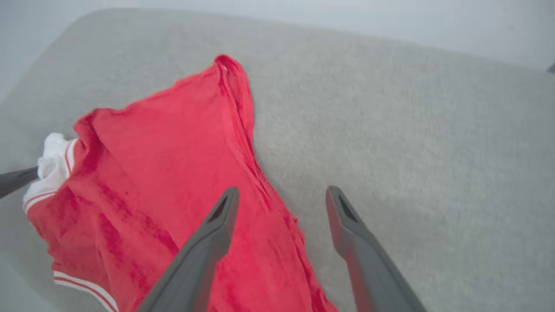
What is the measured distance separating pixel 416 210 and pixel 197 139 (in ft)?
0.851

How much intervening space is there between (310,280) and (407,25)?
44.0 cm

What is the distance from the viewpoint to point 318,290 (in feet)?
0.634

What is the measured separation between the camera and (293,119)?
0.270 metres

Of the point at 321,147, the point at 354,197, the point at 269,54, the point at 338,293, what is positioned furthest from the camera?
the point at 269,54

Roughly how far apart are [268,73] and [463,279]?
32.0 cm

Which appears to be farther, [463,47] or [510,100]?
[463,47]

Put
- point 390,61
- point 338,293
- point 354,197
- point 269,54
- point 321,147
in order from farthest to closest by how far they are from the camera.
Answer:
1. point 269,54
2. point 390,61
3. point 321,147
4. point 354,197
5. point 338,293

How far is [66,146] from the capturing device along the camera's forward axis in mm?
299

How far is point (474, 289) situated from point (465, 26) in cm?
39.2

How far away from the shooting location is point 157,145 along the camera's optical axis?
0.271 m

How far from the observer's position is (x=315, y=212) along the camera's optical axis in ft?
0.717

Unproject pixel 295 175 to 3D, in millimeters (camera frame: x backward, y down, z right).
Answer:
(-237, 22, 21)

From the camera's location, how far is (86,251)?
0.248 m

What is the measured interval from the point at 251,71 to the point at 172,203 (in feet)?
0.702

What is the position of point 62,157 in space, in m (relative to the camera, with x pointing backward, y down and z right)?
(-0.292, 0.002, -0.302)

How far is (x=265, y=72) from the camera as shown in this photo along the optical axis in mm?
319

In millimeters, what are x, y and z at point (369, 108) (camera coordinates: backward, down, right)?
(-267, -60, 117)

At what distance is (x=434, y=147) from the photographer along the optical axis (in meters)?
0.235

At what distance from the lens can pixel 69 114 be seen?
1.140 ft

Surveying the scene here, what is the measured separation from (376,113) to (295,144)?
0.108 meters

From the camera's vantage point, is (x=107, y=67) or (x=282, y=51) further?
(x=107, y=67)

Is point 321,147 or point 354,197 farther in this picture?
point 321,147
